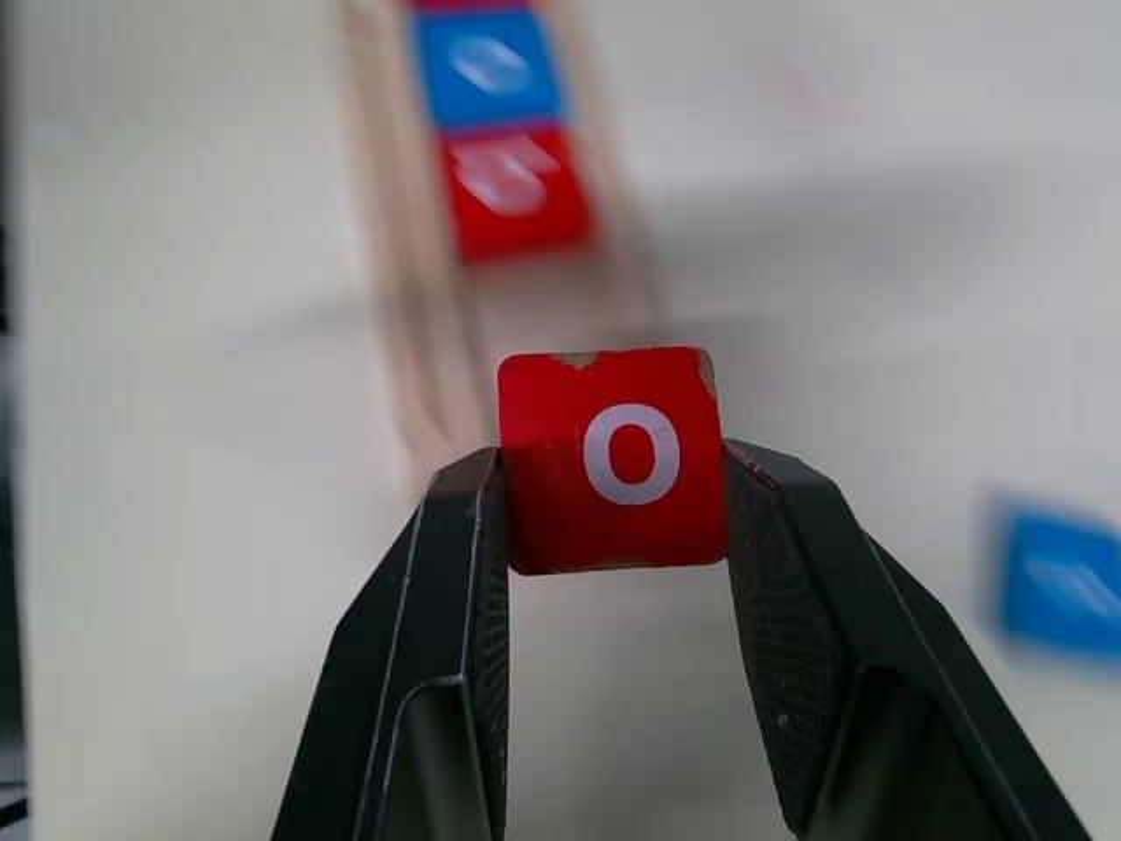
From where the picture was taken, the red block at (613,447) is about 96 millimetres away.
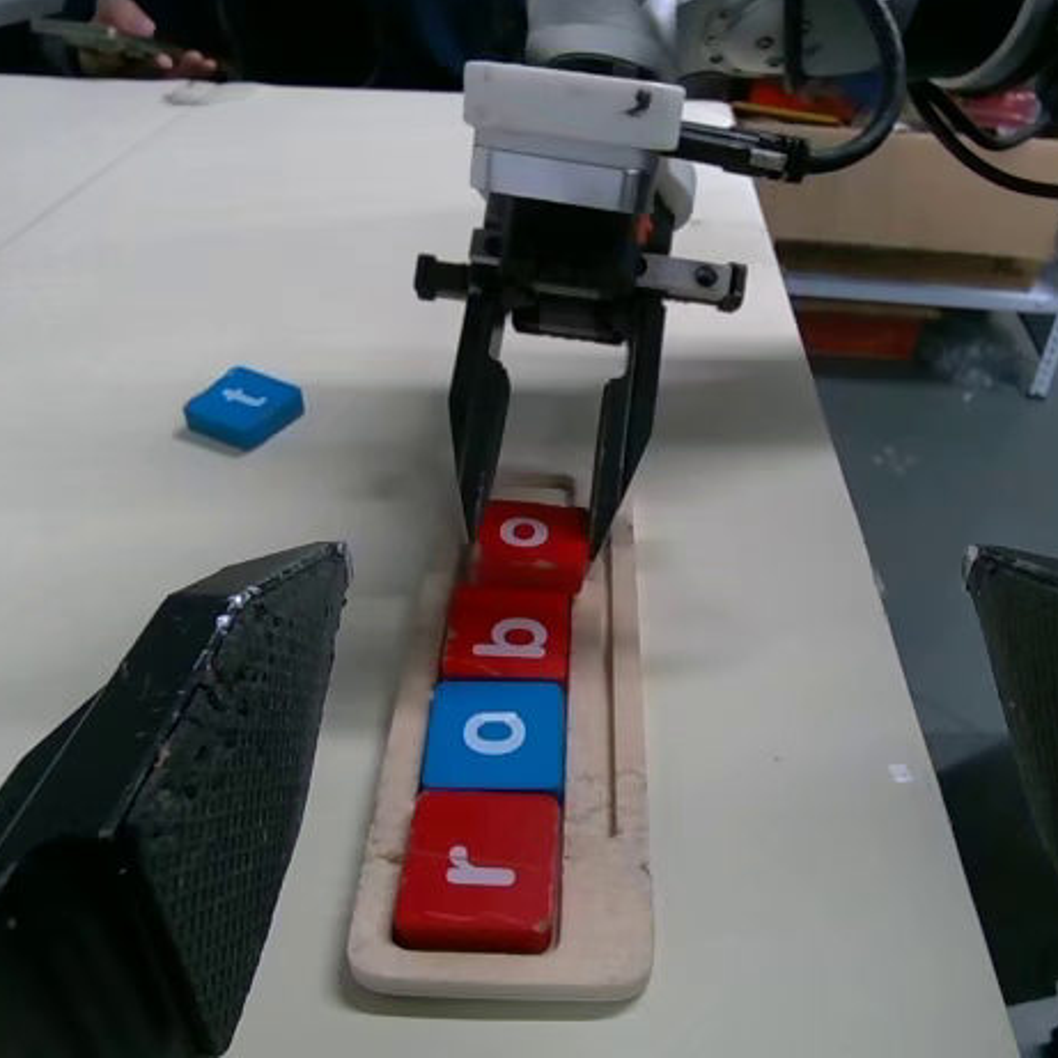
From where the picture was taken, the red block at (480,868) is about 183 millimetres away.
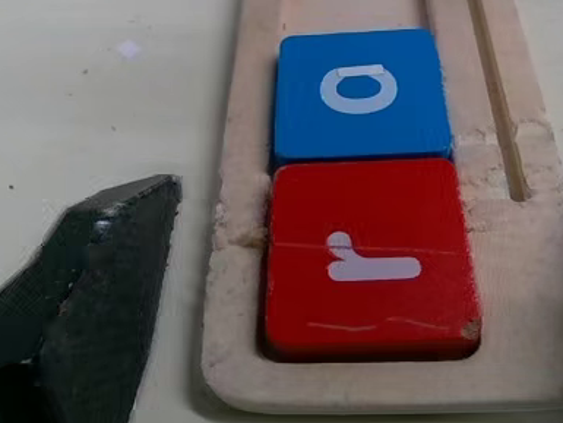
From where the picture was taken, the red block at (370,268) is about 86 millimetres away.
